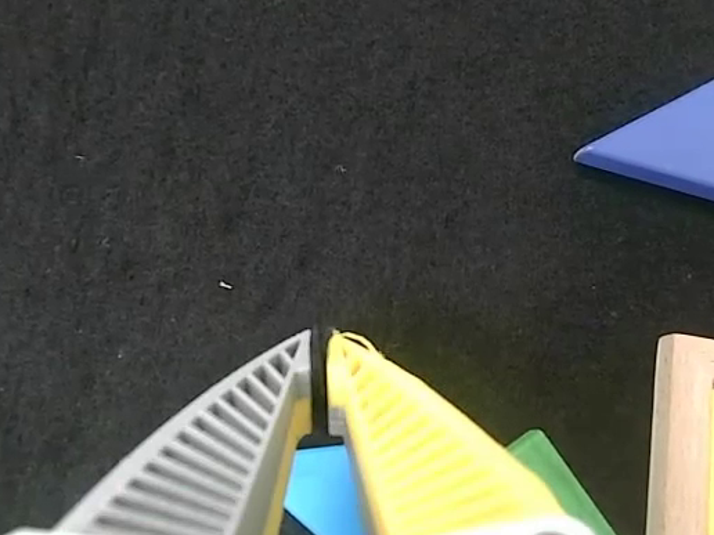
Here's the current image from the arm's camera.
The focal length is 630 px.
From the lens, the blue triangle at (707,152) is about 17.1 centimetres away.
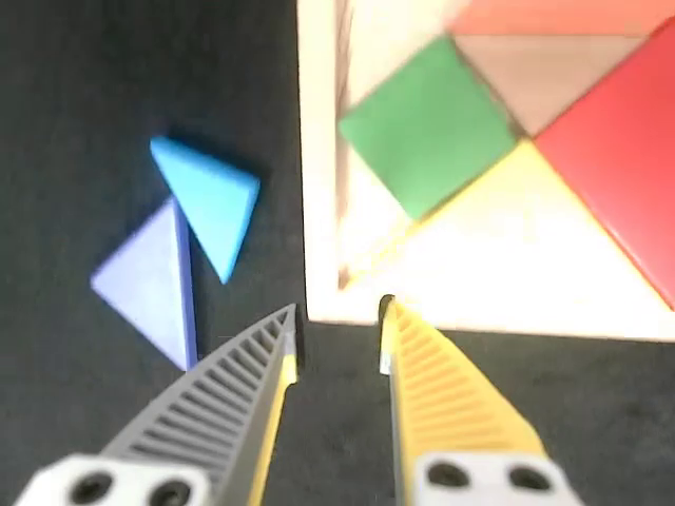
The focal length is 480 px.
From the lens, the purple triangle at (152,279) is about 16.2 centimetres away.
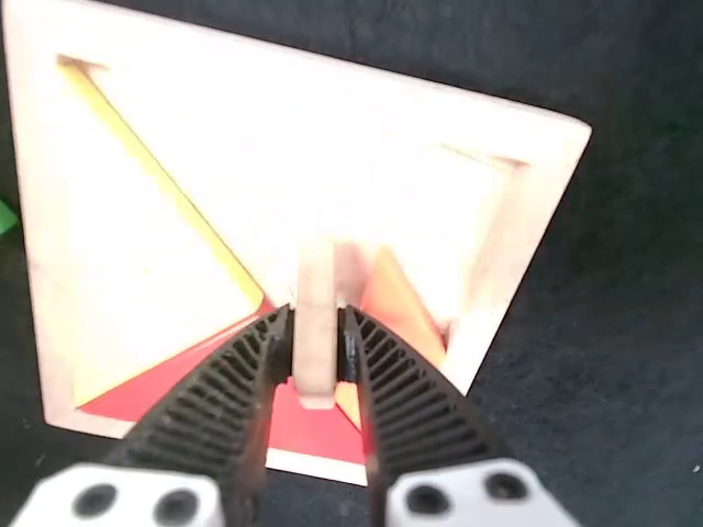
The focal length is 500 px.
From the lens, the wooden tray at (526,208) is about 11.4 centimetres away.
